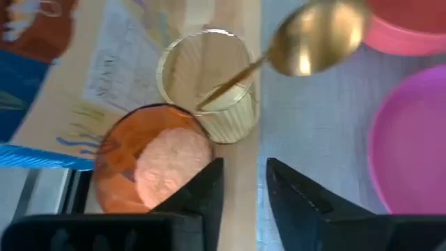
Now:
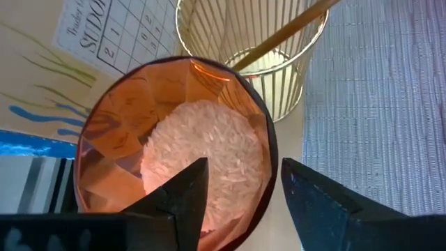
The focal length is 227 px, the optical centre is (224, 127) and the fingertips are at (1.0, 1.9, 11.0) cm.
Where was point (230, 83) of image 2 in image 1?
[194, 120]
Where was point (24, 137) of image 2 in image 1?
[62, 155]
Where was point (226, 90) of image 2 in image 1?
[192, 122]
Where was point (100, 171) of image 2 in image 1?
[109, 177]
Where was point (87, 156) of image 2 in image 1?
[101, 167]
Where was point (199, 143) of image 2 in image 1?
[175, 158]
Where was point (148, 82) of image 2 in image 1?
[140, 119]
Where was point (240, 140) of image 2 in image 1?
[202, 155]
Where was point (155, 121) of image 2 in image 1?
[145, 143]
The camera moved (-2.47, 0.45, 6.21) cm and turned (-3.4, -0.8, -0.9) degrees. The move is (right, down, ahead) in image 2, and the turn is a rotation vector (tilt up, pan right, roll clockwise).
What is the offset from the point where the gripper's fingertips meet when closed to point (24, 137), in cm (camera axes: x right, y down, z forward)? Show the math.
Same point in image 1: (62, 155)
Lens distortion: small
With the camera's turn undone = (62, 155) rotated by (3.4, 0.8, 0.9) degrees = (67, 139)
Shift in x = 67 - 24 = 43 px
Pixels from centre = 67 - 224 = -157 px
Depth = (focal length · move right - pixels from centre · move ahead) / shift = (227 · (-2.47) - (-157) · 6.21) / 43 = (-560.69 - (-974.97)) / 43 = 414.28 / 43 = 9.6 cm
Right of the camera ≈ -8.7 cm
Down from the camera ≈ 0.4 cm
From the fingertips = (right, down, depth) - fingertips = (-8.7, 0.4, 9.6) - (1.0, 1.9, 11.0) = (-9.7, -1.5, -1.4) cm
Between the fingers? no
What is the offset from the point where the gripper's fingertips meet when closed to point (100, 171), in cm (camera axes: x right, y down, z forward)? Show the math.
Same point in image 1: (109, 177)
Lens distortion: small, but the parallax is too slight for a reliable depth
Depth ≈ 11.3 cm
Right of the camera = (x - centre x) · depth / focal length = (100 - 224) · 11.3 / 227 = -6.2 cm
Down from the camera = (y - centre y) · depth / focal length = (171 - 127) · 11.3 / 227 = 2.2 cm
From the fingertips = (right, down, depth) - fingertips = (-6.2, 2.2, 11.3) - (1.0, 1.9, 11.0) = (-7.2, 0.3, 0.3) cm
Between the fingers? no
